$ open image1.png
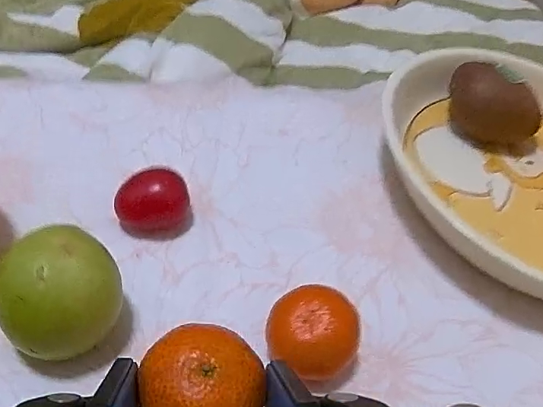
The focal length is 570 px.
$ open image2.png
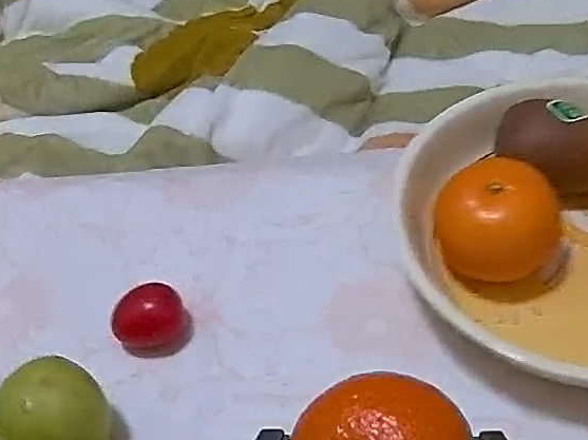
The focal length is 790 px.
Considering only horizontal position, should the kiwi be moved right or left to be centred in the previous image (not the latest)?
left
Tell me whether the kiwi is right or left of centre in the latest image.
right
